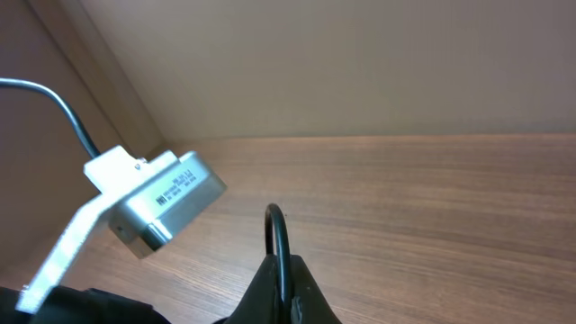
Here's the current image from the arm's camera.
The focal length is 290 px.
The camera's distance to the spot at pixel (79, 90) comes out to 72.6 cm.
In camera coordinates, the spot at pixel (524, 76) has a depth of 41.4 cm.
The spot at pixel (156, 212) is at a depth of 11.2 cm.
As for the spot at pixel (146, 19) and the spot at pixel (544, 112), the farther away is the spot at pixel (146, 19).
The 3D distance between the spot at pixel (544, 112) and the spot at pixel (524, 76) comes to 6.6 cm.
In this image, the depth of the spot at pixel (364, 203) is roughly 43.0 cm.
